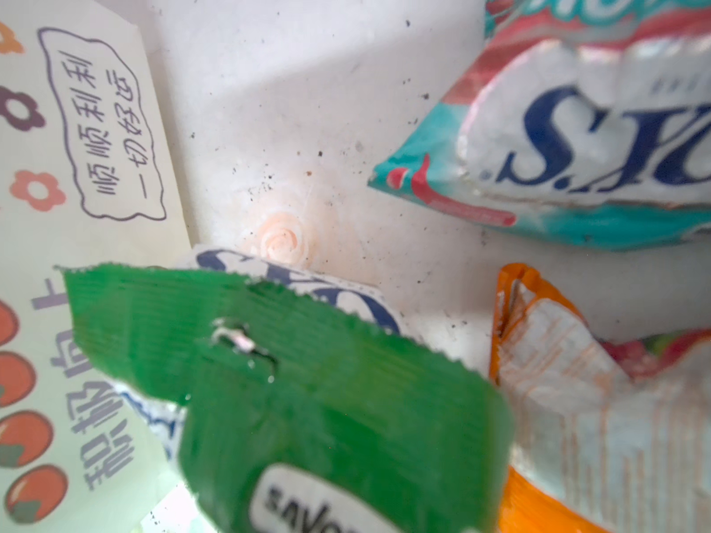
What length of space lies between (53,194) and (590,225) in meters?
0.172

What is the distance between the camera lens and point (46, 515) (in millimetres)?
84

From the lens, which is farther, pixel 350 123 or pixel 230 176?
pixel 230 176

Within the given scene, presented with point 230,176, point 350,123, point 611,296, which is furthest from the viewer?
point 230,176

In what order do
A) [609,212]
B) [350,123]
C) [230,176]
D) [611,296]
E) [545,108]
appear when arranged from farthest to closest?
[230,176] > [350,123] > [611,296] > [609,212] > [545,108]

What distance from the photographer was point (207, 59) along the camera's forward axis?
0.160 metres

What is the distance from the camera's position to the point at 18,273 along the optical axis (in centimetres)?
8.7

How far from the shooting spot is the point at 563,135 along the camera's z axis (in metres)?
0.067

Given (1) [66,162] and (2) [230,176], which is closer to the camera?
(1) [66,162]

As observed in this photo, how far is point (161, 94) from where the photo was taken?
17.0 cm

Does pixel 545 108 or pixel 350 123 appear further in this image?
pixel 350 123

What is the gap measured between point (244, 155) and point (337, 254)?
0.235ft

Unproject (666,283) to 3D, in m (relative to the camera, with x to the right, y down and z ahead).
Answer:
(0.110, 0.006, 0.113)

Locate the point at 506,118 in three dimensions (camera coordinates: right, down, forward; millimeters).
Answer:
(33, -30, 69)

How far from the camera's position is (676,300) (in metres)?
0.113

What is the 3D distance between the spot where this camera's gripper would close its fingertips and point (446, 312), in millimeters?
74

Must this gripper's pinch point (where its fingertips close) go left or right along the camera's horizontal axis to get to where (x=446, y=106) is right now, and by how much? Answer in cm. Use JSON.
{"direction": "right", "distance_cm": 2.9}

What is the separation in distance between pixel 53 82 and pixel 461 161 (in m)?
0.142

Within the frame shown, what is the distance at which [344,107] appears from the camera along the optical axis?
142 millimetres

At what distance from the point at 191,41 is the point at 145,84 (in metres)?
0.039

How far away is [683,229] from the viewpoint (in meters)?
0.091

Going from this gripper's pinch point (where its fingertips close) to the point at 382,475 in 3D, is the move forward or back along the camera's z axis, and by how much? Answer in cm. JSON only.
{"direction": "back", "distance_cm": 4.3}

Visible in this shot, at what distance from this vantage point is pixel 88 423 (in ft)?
0.317

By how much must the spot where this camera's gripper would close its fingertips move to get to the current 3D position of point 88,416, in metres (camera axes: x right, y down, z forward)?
(-0.087, -0.006, 0.006)

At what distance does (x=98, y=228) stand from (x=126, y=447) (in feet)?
0.265

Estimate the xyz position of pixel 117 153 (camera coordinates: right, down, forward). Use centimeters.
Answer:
(-10.1, -4.5, 12.3)
